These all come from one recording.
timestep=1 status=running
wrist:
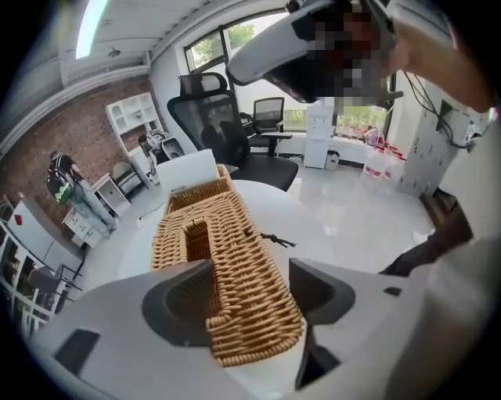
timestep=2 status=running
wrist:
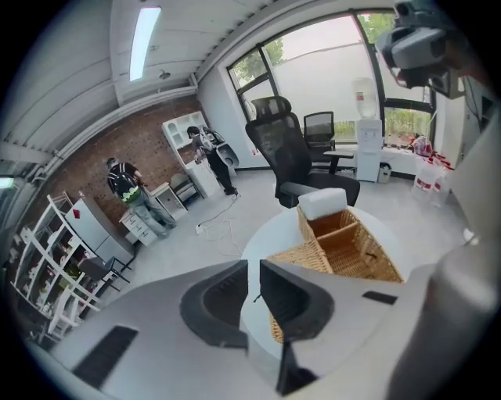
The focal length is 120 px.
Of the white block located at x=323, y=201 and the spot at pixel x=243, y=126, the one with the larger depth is the spot at pixel x=243, y=126.
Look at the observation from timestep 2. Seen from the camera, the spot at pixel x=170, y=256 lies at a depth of 4.9 feet.
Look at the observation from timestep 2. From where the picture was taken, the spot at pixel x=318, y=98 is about 4.9 feet away.
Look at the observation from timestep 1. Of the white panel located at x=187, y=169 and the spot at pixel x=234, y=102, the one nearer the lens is the white panel located at x=187, y=169.
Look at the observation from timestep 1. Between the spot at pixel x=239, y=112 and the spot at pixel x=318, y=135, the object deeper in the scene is the spot at pixel x=239, y=112.
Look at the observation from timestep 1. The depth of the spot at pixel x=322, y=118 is 3.7 feet.
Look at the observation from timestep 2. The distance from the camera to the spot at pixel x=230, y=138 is 9.4 feet.
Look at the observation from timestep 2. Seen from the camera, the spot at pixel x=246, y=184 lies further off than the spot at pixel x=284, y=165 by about 5.4 feet.
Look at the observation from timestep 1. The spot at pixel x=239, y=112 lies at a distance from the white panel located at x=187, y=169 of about 8.2 feet.
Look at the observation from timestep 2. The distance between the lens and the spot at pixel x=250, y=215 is 5.4 feet.
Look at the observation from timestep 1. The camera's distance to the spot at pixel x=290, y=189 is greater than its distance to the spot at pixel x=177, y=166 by 3.9 feet.
